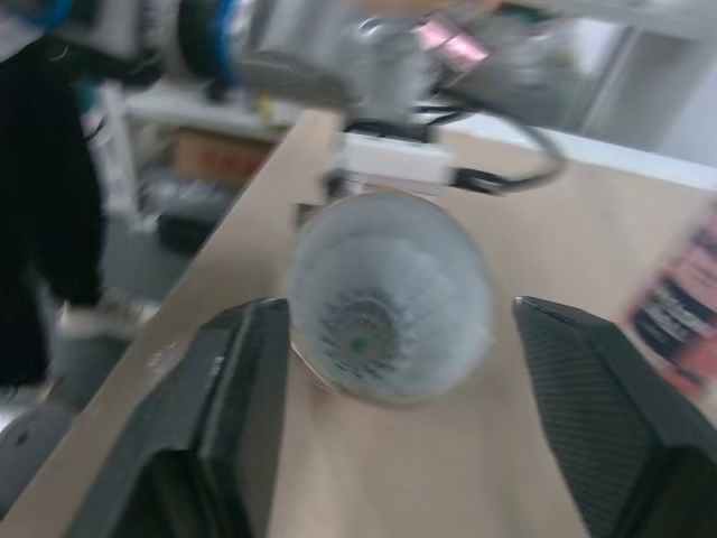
The surface at 538,324 to the surface at 677,309, how far in centimeters? Round it. Answer: 21 centimetres
What's the distance to the surface at 677,309 from the camera position in centimeters? Round it. Answer: 24 centimetres
Hey, which is nearer the camera, the surface at 538,324 or the surface at 374,470? Answer: the surface at 538,324
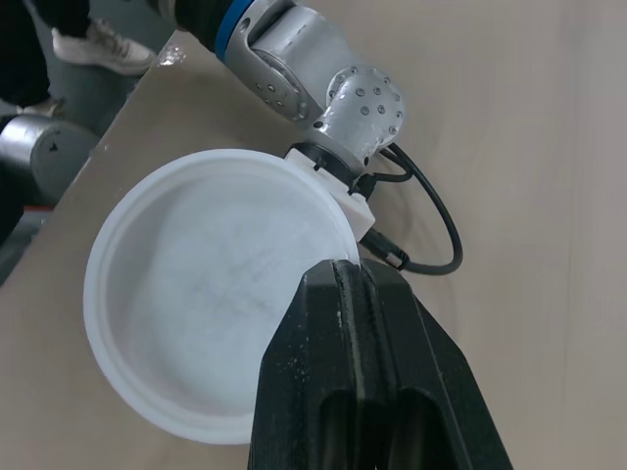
The surface at 409,324 to the surface at 257,49, how far in centimeters? Round it. Answer: 21 centimetres
What's the distance to the surface at 199,397 from the camera position in centimeters? Round it. Answer: 10 centimetres
Hey, which is nearer the camera, the surface at 318,275 or the lid at 211,284? Answer: the surface at 318,275
